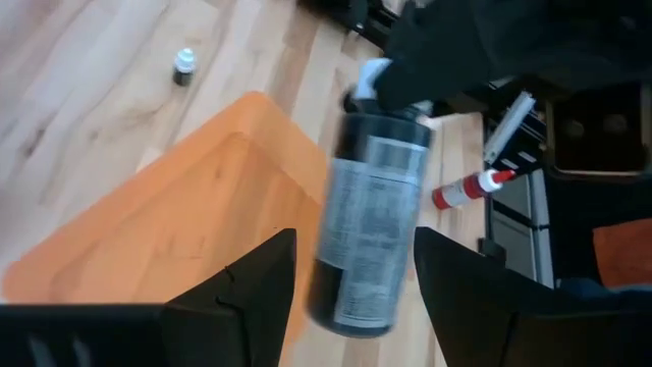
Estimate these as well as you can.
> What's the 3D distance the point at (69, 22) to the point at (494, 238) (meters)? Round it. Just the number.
0.64
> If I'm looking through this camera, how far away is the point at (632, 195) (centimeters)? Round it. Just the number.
177
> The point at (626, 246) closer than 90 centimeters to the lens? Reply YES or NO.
NO
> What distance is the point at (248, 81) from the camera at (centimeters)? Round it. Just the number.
42
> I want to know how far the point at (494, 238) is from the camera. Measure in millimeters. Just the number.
555
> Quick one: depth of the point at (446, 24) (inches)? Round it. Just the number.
4
